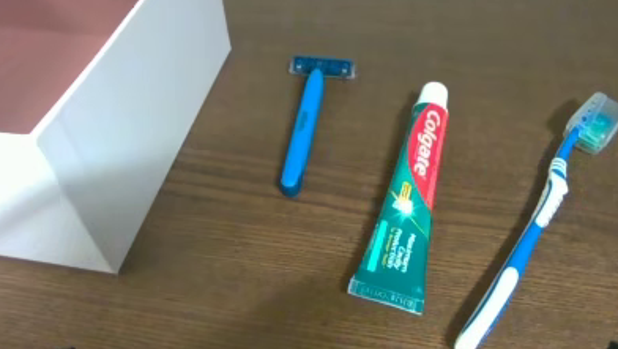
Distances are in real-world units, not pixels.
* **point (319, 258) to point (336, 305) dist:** 2.7 cm
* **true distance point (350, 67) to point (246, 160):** 9.8 cm
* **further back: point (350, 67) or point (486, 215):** point (350, 67)
